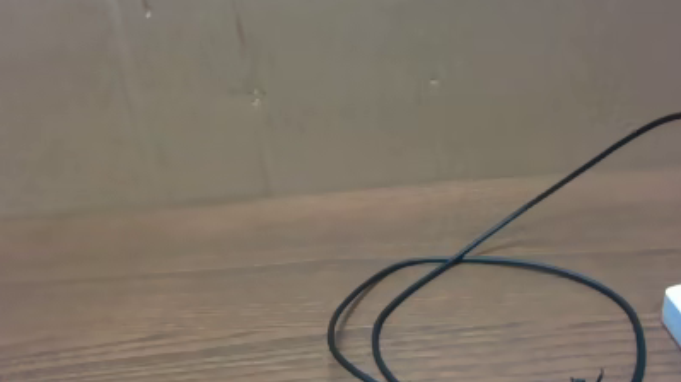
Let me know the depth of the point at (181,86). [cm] 61.6 cm or so.
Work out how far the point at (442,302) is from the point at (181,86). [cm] Close to 37.9 cm.
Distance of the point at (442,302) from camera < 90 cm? Yes
